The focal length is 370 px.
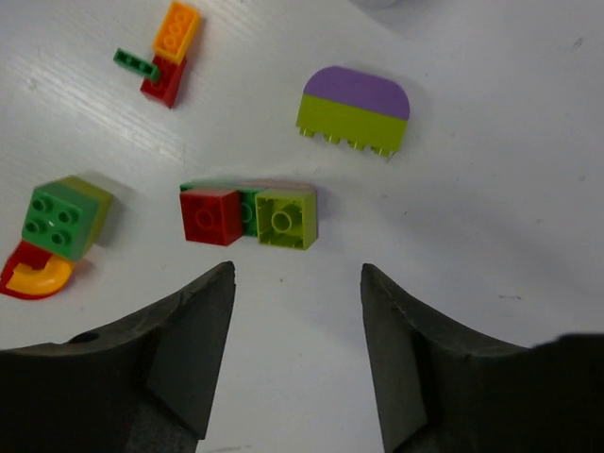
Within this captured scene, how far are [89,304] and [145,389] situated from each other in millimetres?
266

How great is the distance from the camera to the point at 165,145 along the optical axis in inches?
9.94

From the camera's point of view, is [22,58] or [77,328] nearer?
[22,58]

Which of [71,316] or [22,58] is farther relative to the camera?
[71,316]

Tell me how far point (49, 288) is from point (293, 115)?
212 millimetres

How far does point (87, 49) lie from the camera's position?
0.23 meters

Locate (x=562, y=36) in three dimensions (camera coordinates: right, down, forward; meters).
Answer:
(0.158, -0.118, 0.230)

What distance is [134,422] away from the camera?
0.07 meters

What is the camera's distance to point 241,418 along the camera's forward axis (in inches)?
13.06

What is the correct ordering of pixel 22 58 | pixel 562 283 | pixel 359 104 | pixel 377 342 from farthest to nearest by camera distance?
pixel 562 283
pixel 22 58
pixel 359 104
pixel 377 342

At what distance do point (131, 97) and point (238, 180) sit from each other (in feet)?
0.29

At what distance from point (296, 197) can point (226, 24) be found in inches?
4.69

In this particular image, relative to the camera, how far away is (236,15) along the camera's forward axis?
0.744ft

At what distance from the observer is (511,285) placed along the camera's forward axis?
0.943 ft

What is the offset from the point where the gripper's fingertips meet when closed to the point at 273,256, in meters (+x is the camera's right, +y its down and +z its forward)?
(-0.022, 0.005, 0.131)

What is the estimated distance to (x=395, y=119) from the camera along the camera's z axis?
217mm

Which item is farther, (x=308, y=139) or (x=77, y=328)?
(x=77, y=328)

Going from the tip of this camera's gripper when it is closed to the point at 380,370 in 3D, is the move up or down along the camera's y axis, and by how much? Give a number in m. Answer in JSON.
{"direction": "down", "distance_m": 0.024}

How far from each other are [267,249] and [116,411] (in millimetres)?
216

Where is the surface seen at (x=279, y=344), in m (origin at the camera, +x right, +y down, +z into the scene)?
(-0.024, 0.099, 0.305)

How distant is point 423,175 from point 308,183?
81 mm

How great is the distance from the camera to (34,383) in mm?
48

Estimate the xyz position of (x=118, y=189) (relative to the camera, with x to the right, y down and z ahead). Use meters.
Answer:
(-0.136, -0.025, 0.263)

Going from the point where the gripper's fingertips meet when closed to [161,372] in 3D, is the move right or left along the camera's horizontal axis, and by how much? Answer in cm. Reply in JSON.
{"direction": "left", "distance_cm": 2.6}

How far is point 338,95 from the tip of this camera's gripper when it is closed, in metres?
0.11

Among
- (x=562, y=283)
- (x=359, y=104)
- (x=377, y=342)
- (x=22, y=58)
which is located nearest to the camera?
(x=377, y=342)

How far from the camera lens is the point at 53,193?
0.747ft
